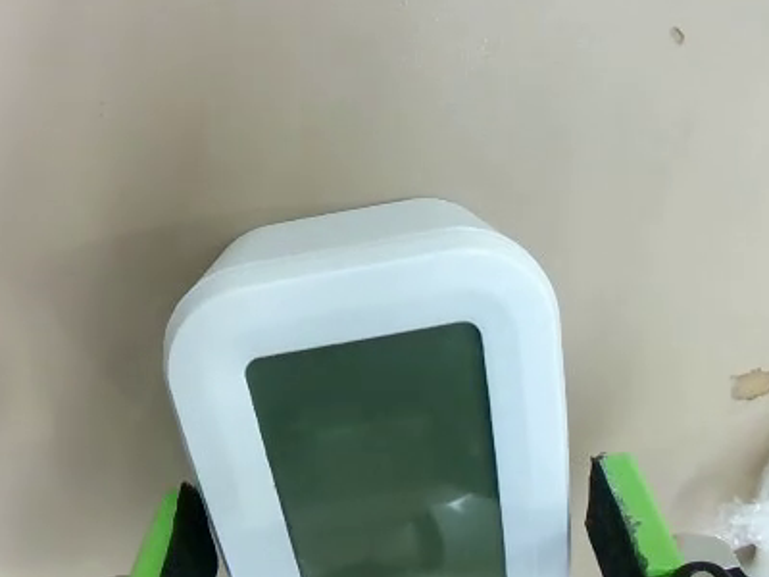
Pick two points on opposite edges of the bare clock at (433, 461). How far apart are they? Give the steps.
Physical size ≈ 6.8 cm
Endpoints: (195, 467), (566, 458)
Size in the image = √((566 - 195)² + (467 - 458)²) = 371 px
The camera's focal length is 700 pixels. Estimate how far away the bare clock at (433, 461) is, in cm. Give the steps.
Distance = focal length × physical size / size in the image = 700 × 6.8 / 371 = 12.8 cm
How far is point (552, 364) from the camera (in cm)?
11.8
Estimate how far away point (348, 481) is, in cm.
12.2
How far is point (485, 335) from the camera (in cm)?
11.5
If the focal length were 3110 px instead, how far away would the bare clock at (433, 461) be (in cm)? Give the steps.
Distance = focal length × physical size / size in the image = 3110 × 6.8 / 371 = 57.0 cm
